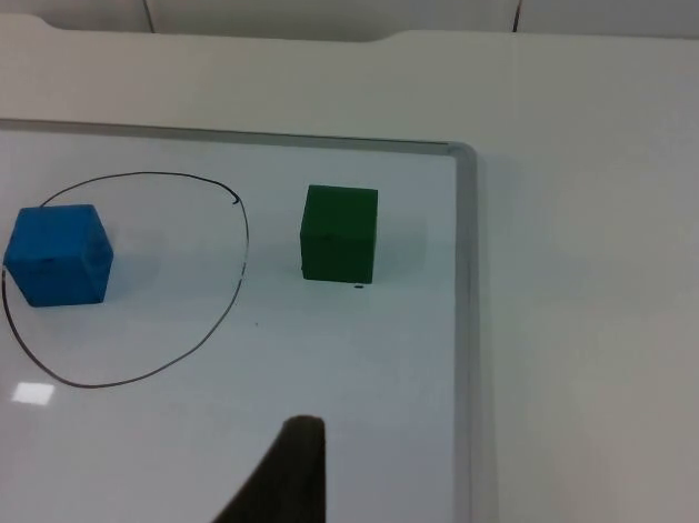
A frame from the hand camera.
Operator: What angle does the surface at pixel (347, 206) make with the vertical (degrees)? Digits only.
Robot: 87
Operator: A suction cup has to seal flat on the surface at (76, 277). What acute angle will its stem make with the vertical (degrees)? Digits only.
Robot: 89
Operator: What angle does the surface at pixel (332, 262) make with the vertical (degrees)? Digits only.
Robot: 1
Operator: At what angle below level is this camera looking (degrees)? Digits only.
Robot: 47
